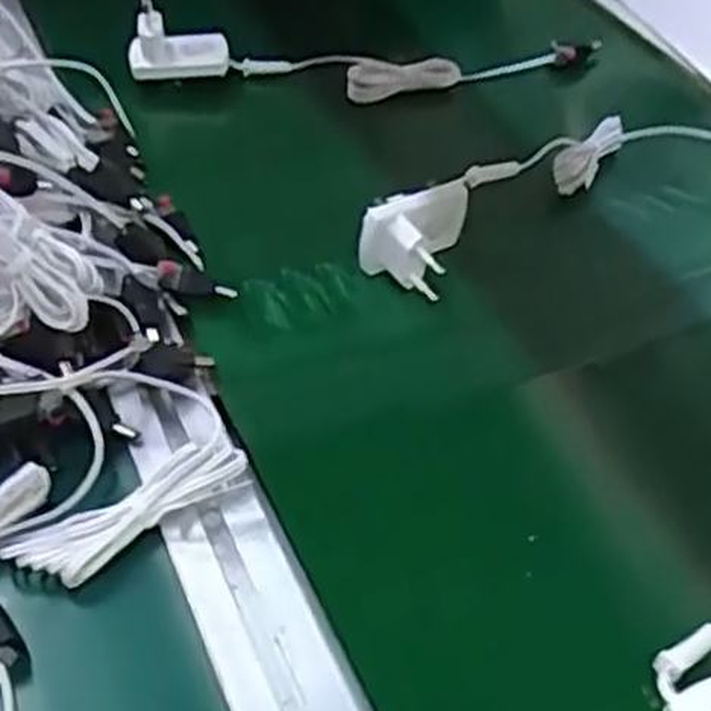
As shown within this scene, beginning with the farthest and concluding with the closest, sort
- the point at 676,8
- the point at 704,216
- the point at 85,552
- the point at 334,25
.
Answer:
1. the point at 334,25
2. the point at 676,8
3. the point at 704,216
4. the point at 85,552

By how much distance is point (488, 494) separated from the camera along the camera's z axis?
39.8cm

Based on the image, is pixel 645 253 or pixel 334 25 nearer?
pixel 645 253

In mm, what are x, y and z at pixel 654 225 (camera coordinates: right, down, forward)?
(168, -73, 563)

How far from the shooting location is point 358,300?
0.513 metres

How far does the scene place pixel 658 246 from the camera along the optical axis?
550 millimetres

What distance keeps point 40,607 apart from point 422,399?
189 millimetres

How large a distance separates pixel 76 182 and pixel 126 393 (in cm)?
12.8

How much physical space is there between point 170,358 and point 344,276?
128 mm

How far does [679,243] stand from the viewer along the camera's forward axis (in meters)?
0.553

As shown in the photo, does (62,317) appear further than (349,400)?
No

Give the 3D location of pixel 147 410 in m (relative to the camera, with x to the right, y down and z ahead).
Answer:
(-0.091, 0.024, 0.438)

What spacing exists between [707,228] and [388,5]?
2.457 ft

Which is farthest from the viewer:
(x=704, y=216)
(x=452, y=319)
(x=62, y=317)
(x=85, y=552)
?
(x=704, y=216)

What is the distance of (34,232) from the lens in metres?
0.424

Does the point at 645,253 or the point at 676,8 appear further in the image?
the point at 676,8

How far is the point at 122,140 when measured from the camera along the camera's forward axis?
1.916 ft

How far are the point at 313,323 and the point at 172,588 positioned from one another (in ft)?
0.524

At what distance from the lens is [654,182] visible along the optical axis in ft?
1.932

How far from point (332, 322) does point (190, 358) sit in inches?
3.10

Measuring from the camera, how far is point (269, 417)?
0.434 m

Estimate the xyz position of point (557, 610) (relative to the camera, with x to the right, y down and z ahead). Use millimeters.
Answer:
(77, 97, 374)

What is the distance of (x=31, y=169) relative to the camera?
48.3 cm
